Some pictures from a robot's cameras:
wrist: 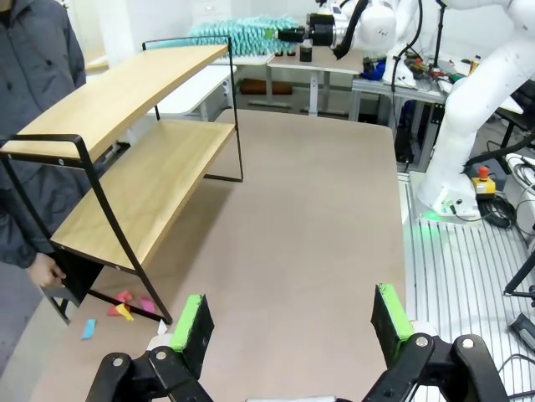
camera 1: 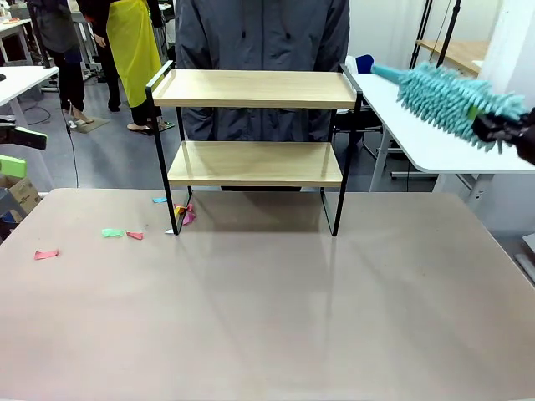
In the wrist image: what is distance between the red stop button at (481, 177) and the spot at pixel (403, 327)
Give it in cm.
99.6 cm.
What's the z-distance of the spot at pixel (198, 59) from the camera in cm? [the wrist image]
45.8 cm.
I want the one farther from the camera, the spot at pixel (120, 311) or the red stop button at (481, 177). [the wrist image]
The red stop button at (481, 177).
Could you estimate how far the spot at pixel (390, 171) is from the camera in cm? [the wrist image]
77.8 cm.
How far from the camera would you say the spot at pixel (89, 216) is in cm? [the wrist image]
44.8 cm.
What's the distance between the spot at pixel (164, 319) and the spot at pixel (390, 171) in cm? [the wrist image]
65.9 cm.
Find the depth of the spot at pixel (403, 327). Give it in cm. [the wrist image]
9.9 cm.
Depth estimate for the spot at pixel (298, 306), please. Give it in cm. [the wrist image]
50.3 cm.
